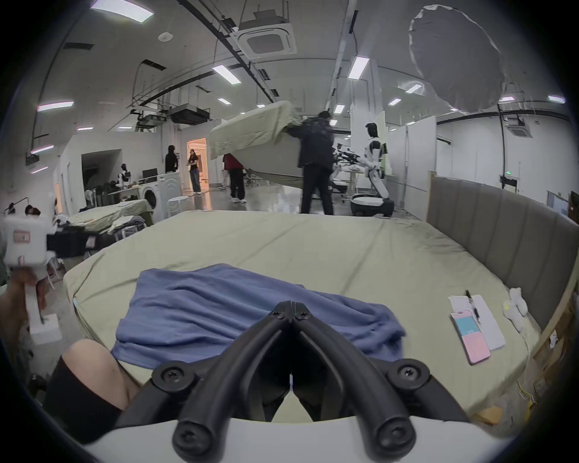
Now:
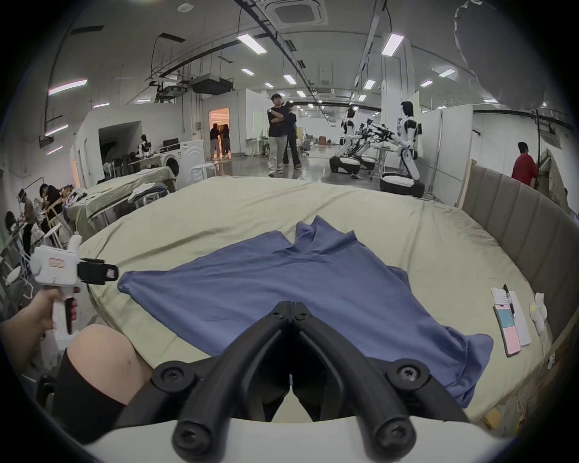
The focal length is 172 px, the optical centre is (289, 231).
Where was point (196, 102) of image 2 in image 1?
[175, 132]
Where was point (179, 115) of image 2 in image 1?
[158, 145]
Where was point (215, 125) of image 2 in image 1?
[193, 156]
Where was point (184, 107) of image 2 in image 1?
[163, 137]
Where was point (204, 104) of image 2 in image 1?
[182, 134]
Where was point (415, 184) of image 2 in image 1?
[384, 203]
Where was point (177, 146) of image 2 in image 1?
[155, 179]
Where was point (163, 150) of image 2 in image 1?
[141, 182]
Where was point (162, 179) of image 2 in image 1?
[140, 212]
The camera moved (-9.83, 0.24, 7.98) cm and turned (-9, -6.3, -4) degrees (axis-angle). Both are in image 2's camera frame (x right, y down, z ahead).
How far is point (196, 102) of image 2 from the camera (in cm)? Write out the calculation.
Match in image 1: (175, 132)
Lens distortion: too large to triangulate
Estimated depth ≈ 570.7 cm
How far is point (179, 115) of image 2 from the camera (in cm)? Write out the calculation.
Match in image 1: (158, 145)
Lens distortion: too large to triangulate
Estimated depth ≈ 557.4 cm
